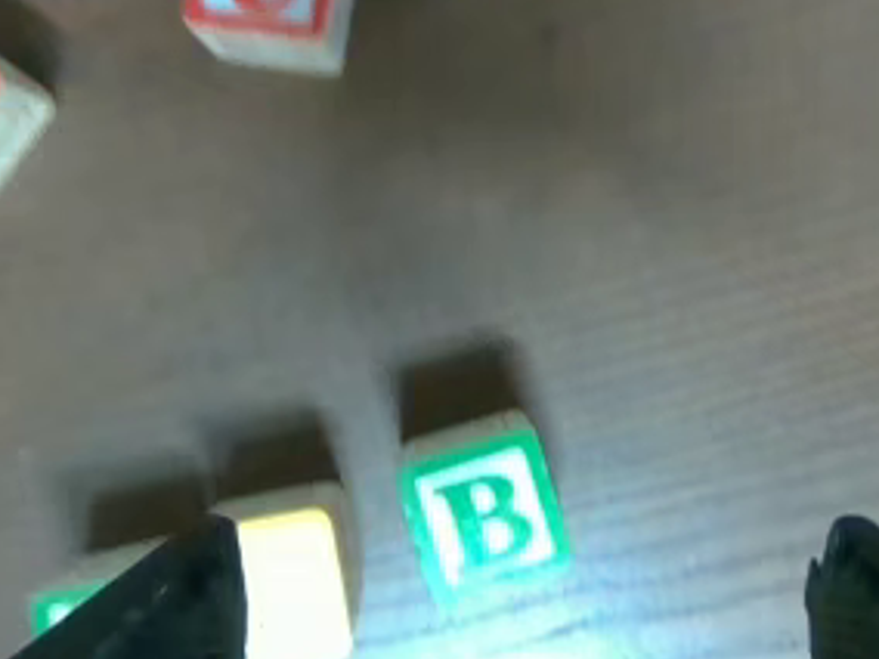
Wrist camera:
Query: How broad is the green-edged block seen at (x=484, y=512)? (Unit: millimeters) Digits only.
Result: 29
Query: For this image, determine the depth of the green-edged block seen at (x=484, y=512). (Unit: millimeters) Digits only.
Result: 205
